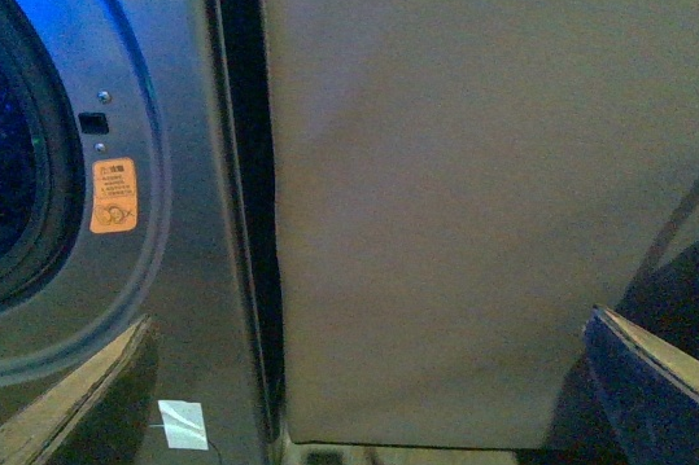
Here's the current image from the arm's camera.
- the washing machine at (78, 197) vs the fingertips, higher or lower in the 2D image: higher
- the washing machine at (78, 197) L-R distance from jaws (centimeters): left by 18
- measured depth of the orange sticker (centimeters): 35
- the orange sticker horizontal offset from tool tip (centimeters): left by 15
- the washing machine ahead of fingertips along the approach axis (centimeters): 24
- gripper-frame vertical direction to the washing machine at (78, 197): down
